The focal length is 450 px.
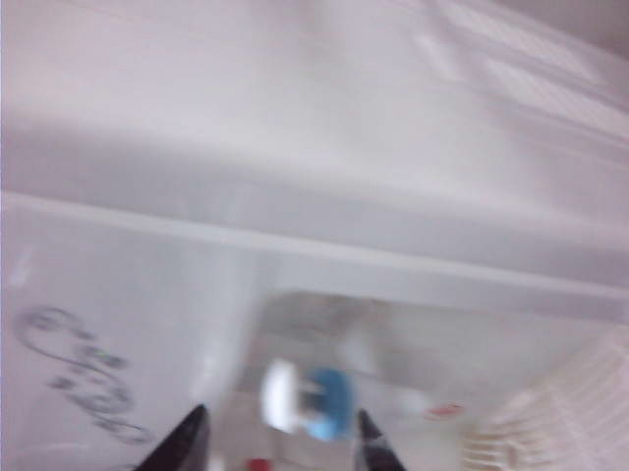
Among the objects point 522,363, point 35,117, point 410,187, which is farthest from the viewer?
point 522,363

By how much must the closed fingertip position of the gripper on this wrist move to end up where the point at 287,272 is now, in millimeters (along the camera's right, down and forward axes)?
(0, -27, 19)

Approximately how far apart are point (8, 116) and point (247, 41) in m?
0.076

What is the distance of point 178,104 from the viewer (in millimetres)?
100

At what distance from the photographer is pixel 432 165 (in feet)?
0.415

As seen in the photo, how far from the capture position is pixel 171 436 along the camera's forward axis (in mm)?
84

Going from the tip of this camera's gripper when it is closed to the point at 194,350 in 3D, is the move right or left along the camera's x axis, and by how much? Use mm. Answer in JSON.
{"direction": "left", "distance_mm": 28}

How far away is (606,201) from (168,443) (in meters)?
0.154

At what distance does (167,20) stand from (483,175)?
0.333ft

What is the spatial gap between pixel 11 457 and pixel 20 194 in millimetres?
144

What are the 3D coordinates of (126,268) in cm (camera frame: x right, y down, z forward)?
(-4.5, 0.8, 10.5)

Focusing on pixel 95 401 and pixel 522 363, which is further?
pixel 522 363

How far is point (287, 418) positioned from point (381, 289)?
0.065 metres

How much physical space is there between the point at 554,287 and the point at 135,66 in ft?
0.447

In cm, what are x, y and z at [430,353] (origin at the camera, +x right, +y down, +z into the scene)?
(6.1, 6.6, 24.7)

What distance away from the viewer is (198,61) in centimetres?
11.7

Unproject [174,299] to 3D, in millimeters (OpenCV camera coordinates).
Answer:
(-37, 17, 115)

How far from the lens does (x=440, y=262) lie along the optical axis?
12.5 cm

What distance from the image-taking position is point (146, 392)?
0.145m

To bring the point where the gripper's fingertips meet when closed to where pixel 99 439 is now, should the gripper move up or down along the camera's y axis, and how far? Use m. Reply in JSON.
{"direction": "down", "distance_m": 0.040}

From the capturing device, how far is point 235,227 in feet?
0.336

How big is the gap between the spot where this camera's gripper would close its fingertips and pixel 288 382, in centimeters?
6.6

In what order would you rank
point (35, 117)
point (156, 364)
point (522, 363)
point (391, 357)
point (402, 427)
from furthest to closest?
point (402, 427) → point (522, 363) → point (391, 357) → point (156, 364) → point (35, 117)

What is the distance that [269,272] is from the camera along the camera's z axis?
11.4 centimetres

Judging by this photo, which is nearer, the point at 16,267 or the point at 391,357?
the point at 16,267

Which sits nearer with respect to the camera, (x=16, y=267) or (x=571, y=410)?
(x=16, y=267)

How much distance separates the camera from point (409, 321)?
0.712 feet
